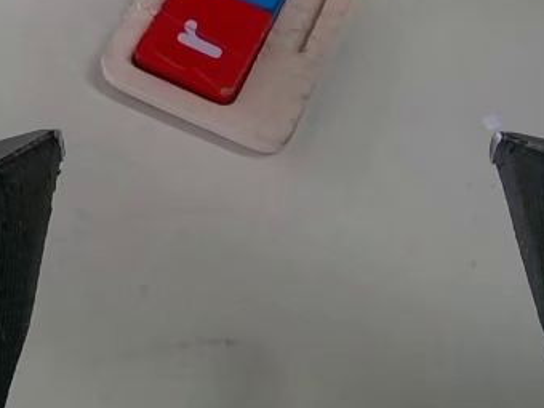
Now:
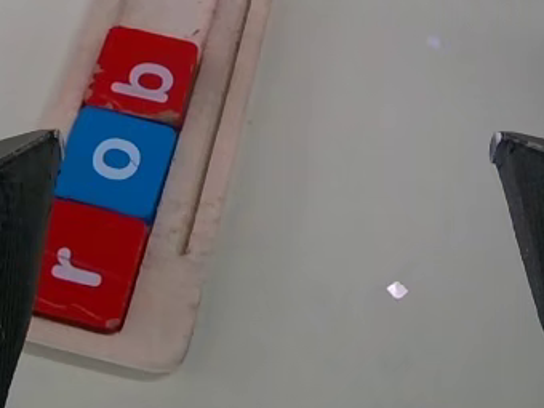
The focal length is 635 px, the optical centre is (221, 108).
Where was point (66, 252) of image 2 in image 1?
[193, 23]
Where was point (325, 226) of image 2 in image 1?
[440, 58]
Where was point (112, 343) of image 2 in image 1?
[223, 113]
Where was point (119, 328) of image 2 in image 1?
[231, 100]
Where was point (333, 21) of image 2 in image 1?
out of view
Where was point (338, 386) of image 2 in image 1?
[433, 196]
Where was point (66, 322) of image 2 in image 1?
[182, 85]
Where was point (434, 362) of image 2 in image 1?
hidden
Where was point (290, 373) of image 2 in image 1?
[388, 176]
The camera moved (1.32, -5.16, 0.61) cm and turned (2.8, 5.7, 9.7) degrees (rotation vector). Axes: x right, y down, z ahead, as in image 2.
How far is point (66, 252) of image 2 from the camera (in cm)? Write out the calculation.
Match in image 1: (193, 23)
Lens distortion: small
Corrected for the turn = (193, 23) rotated by (-2.8, -5.7, -9.7) degrees = (118, 65)
Shift in y = 65 - 252 = -187 px
Pixels from centre = 65 - 108 = -43 px
Depth = (focal length * move down - pixels from centre * move ahead) / shift = (635 * (-5.16) - (-43) * 0.61) / (-187) = (-3276.6 - (-26.23)) / (-187) = -3250.37 / (-187) = 17.4 cm
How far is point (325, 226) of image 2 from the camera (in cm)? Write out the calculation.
Match in image 1: (440, 58)
Lens distortion: small
Corrected for the turn = (440, 58) rotated by (-2.8, -5.7, -9.7) degrees = (363, 60)
Shift in y = 60 - 226 = -166 px
Pixels from centre = 60 - 108 = -48 px
Depth = (focal length * move down - pixels from centre * move ahead) / shift = (635 * (-5.16) - (-48) * 0.61) / (-166) = (-3276.6 - (-29.28)) / (-166) = -3247.32 / (-166) = 19.6 cm
